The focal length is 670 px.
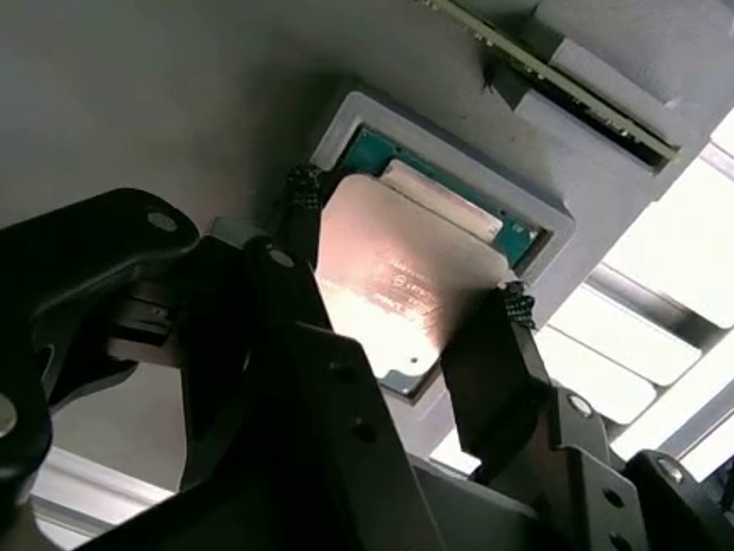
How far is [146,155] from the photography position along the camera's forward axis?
0.490 ft

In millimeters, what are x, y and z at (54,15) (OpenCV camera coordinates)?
(-63, -53, 135)

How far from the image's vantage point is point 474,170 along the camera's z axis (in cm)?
14.1

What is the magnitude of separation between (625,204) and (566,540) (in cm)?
9.6

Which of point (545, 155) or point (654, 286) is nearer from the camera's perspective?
point (545, 155)

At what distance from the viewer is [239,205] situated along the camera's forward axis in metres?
0.15

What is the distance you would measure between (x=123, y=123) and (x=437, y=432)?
4.56 inches

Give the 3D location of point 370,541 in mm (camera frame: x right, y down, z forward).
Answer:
(0, 26, 63)

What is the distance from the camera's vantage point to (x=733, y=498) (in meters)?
0.98

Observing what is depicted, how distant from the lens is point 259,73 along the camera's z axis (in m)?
0.14

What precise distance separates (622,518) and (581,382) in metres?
0.11

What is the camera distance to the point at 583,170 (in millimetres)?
152

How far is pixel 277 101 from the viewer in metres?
0.14

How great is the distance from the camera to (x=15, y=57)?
0.455 ft

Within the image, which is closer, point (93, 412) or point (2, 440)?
point (2, 440)

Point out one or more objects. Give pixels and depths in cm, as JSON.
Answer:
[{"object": "cpu", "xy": [400, 291], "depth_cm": 14.7}]

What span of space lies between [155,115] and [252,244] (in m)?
0.05

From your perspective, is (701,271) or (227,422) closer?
(227,422)
